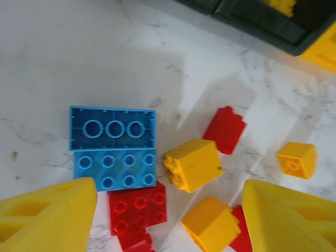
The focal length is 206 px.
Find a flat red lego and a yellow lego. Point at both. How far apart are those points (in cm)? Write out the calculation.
Flat red lego: pixel (137, 210), depth ≈ 16.4 cm
Yellow lego: pixel (212, 223), depth ≈ 18.1 cm
Difference across the image ≈ 6.7 cm
Depth difference = 18.1 - 16.4 = 1.7 cm
Total distance = √(difference across the image² + depth difference²) = √(6.7² + 1.7²) = 6.9 cm
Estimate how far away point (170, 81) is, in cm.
19.6
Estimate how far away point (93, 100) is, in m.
0.17
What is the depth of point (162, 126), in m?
0.19
